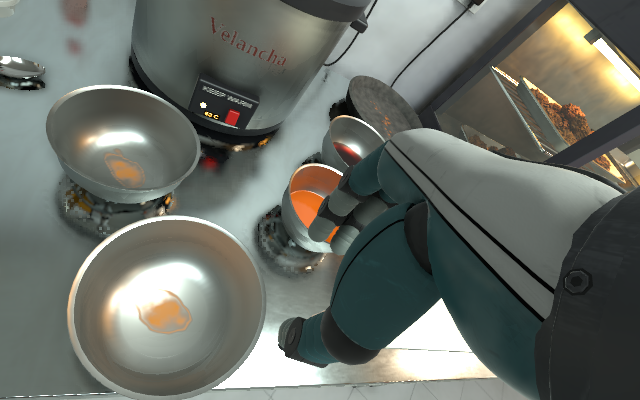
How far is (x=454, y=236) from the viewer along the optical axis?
0.230ft

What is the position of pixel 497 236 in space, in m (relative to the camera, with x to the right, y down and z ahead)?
(0.034, 0.007, 0.063)

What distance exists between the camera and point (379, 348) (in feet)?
0.34

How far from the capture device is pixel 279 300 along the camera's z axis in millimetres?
495

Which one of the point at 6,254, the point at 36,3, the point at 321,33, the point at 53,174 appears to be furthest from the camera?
the point at 36,3

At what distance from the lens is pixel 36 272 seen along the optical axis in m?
0.36

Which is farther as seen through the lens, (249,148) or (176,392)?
(249,148)

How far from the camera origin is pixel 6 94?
0.44 m

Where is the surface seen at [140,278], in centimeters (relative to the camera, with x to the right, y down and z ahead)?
(-22.3, 9.8, 40.5)

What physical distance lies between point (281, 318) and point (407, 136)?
42.1 cm

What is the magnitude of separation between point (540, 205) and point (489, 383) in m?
2.45

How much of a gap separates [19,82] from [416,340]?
2.421 ft

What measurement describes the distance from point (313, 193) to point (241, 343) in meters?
0.32

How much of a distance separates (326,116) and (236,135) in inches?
11.13

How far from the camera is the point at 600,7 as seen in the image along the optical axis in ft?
2.20

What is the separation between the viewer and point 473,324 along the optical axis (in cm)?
6.6

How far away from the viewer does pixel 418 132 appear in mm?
123

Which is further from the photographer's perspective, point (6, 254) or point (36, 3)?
point (36, 3)

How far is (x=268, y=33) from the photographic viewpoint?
45.5 centimetres

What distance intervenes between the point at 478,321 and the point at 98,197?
49.2cm

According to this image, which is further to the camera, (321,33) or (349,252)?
(321,33)

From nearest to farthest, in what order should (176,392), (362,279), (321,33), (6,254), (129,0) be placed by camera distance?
(362,279) → (176,392) → (6,254) → (321,33) → (129,0)

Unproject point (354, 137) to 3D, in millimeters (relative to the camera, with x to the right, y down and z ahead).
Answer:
(82, -149, 775)
